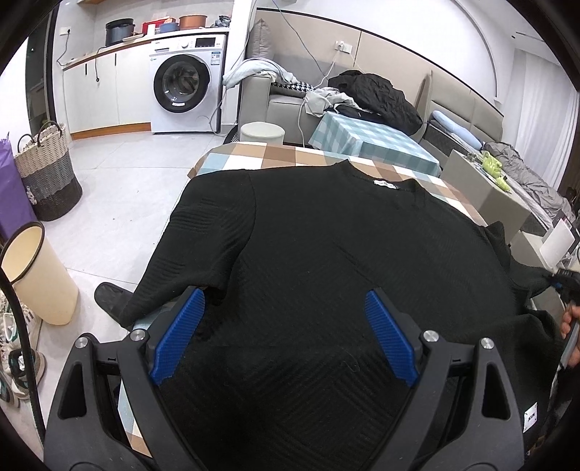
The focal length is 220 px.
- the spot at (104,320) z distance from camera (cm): 57.2
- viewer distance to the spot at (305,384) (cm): 16.0
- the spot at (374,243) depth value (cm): 35.1
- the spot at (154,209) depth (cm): 103.6
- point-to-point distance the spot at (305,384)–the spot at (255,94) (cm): 169.0
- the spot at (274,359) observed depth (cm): 17.0
